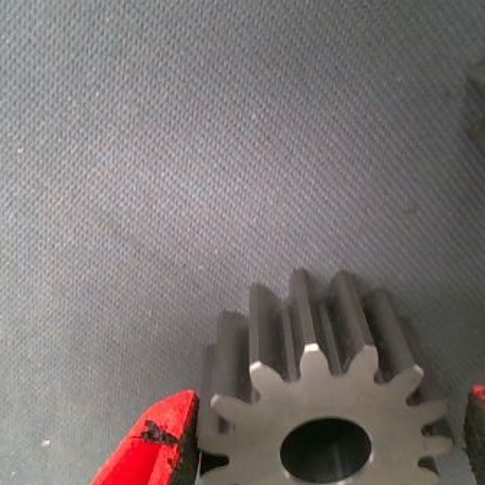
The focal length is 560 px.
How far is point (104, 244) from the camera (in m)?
0.10
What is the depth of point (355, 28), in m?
0.09
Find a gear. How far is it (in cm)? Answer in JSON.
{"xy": [334, 438], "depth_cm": 9.5}
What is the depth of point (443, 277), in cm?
10.4
